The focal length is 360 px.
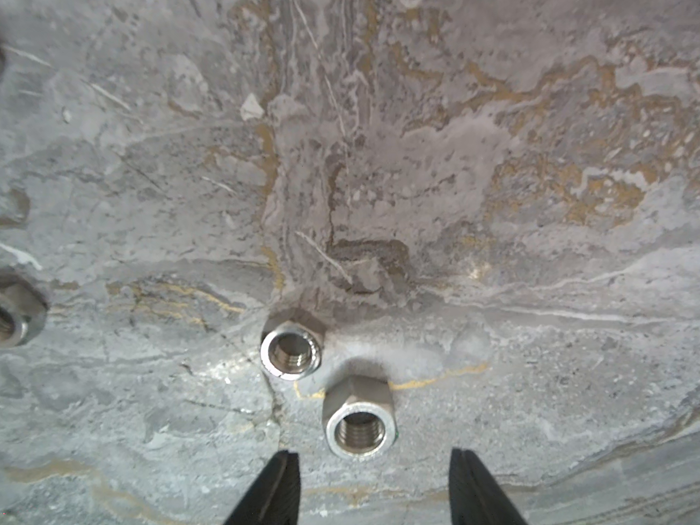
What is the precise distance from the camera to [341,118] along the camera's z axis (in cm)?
10.1

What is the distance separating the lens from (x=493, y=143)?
102 mm

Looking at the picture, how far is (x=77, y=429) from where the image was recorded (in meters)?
0.134

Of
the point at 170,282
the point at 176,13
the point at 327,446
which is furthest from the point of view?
the point at 327,446

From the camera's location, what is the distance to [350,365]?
0.415 feet

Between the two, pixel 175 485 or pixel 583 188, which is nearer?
pixel 583 188

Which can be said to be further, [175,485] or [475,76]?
[175,485]

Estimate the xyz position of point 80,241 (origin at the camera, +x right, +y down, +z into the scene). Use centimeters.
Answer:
(-7.8, -0.6, 11.2)

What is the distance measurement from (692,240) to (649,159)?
0.033 meters

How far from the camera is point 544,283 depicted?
117 mm

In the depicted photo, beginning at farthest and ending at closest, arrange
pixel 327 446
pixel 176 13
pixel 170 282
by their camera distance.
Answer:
pixel 327 446 → pixel 170 282 → pixel 176 13

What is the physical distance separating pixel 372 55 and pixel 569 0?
5.4 cm

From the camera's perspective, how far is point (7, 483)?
141 mm

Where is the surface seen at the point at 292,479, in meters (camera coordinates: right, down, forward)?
(-0.014, 0.049, 0.089)

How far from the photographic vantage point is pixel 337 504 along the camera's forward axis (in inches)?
5.79

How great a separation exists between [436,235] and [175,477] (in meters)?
0.128

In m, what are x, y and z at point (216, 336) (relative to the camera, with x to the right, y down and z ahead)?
(-0.043, 0.023, 0.122)

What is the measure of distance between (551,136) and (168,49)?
4.20 inches

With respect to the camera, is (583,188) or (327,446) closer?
(583,188)

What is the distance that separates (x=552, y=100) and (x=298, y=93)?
0.072 metres

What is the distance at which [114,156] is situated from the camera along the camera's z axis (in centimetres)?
10.4

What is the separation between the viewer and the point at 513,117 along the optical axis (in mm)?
100
